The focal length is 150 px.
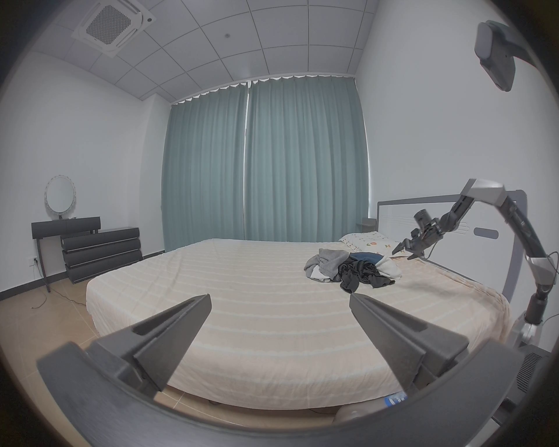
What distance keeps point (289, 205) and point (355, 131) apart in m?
1.422

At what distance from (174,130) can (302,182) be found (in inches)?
98.72

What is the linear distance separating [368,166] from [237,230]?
2.017 meters

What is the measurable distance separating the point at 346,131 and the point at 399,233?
152.8cm

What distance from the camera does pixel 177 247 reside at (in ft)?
7.470

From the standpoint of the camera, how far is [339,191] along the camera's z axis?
1.886m

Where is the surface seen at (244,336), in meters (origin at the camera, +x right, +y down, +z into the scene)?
(-0.099, 0.321, 0.359)

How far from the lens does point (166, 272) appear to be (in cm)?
72.1

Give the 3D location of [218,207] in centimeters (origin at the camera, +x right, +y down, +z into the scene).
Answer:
(-88.8, -23.0, 211.5)

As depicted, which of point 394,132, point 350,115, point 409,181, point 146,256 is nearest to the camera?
point 409,181

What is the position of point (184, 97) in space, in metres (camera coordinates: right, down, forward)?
(-1.781, -2.360, 2.010)

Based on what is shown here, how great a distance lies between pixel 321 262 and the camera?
29.60 inches

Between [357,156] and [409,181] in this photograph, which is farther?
[357,156]

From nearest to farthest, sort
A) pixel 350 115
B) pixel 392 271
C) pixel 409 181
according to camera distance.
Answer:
pixel 392 271, pixel 409 181, pixel 350 115

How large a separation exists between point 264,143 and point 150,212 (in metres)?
2.169

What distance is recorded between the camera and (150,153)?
1.926 meters

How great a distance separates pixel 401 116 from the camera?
931 mm

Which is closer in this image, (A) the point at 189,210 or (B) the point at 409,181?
(B) the point at 409,181

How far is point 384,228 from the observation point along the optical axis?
4.477 feet

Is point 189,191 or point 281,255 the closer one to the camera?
point 281,255

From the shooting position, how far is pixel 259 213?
6.701 ft

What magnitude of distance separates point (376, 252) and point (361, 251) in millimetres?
121

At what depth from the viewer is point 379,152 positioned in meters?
1.440
